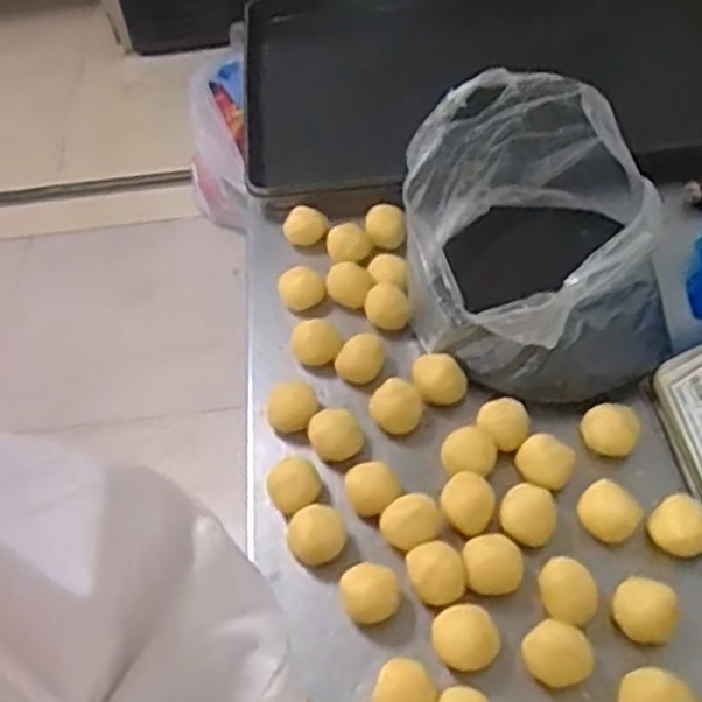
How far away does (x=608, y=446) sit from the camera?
65.7cm

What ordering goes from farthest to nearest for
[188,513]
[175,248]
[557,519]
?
[175,248] → [557,519] → [188,513]

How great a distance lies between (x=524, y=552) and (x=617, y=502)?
0.258 ft

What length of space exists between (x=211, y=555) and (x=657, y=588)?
372 millimetres

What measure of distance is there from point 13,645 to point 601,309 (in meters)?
0.55

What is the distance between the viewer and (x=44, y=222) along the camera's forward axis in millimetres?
2026

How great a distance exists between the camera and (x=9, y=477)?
0.27m

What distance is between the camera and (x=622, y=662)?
0.56 meters

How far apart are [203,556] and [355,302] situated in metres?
0.45

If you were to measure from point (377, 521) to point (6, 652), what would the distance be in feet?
1.40

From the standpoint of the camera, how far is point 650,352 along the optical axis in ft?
2.26

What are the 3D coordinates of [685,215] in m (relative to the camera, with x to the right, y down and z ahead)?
(0.339, -0.138, 0.822)

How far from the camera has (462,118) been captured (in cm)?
73.5

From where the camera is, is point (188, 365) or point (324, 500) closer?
point (324, 500)

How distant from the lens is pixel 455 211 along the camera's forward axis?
0.76 m

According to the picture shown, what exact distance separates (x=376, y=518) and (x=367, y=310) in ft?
0.66

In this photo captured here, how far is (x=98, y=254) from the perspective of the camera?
1978 millimetres

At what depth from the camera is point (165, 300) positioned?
5.902ft

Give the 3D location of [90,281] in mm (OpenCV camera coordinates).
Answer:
(-627, -167, 1937)

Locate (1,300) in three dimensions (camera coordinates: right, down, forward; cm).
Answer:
(-85.6, -12.5, 197.5)

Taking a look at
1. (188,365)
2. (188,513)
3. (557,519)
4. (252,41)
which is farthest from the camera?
(188,365)

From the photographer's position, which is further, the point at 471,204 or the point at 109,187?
the point at 109,187
